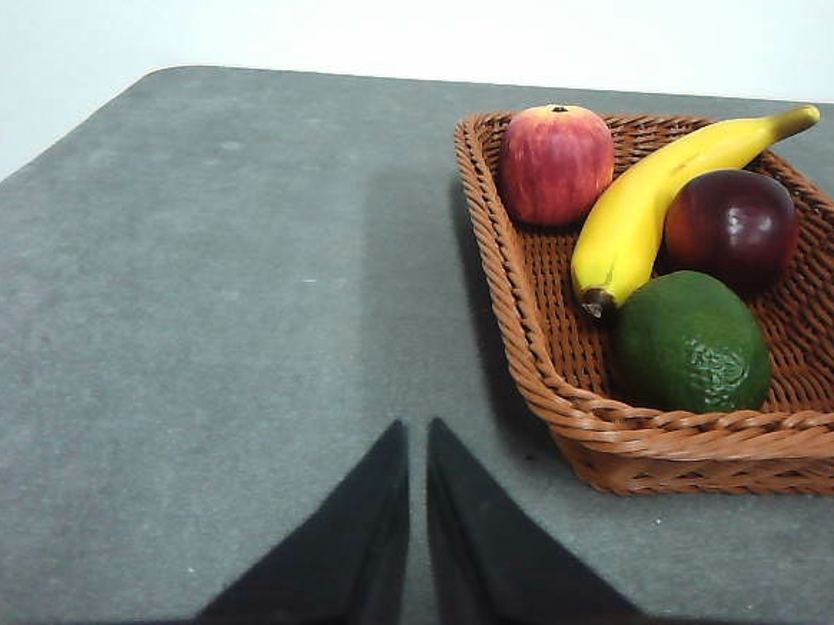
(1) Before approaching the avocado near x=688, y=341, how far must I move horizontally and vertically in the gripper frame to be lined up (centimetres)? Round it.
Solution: right 10 cm; down 4 cm
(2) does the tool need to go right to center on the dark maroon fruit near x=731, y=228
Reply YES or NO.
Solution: YES
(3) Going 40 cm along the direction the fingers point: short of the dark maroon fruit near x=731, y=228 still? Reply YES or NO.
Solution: NO
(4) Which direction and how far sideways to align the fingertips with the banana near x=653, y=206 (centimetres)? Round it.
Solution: right 13 cm
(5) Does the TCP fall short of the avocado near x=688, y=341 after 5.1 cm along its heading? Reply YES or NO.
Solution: YES
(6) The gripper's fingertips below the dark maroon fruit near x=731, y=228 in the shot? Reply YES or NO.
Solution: YES
